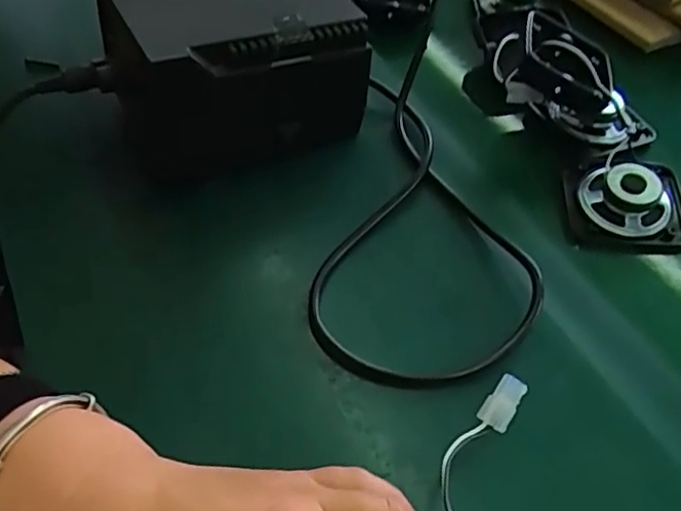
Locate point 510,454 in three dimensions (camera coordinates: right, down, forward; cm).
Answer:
(7.7, 9.0, 28.8)

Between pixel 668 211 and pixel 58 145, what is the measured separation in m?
0.38

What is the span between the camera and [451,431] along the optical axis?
0.938 feet

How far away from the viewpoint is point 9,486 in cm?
21.6

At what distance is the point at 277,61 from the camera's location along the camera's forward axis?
35.5cm

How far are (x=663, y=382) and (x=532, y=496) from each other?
0.319ft

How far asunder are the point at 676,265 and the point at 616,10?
23.8cm

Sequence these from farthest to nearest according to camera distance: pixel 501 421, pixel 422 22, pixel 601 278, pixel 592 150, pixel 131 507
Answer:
pixel 422 22
pixel 592 150
pixel 601 278
pixel 501 421
pixel 131 507

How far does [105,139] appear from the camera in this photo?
1.317 ft

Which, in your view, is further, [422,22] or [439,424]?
[422,22]

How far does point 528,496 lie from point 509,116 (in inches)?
11.35

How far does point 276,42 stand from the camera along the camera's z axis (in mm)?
353

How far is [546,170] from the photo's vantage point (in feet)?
1.46

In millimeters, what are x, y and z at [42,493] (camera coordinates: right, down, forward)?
(-102, 81, 214)

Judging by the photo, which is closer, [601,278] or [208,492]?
[208,492]

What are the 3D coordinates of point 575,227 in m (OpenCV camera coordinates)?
(0.146, -0.017, 0.395)

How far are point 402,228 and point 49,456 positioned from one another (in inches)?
8.94

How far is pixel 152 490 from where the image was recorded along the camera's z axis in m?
0.22

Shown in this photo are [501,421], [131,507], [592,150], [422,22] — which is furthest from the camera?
[422,22]

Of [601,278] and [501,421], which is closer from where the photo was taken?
[501,421]

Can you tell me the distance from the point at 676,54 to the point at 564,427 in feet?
1.18

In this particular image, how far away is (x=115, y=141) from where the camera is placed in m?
0.40

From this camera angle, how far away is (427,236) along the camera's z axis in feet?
1.24
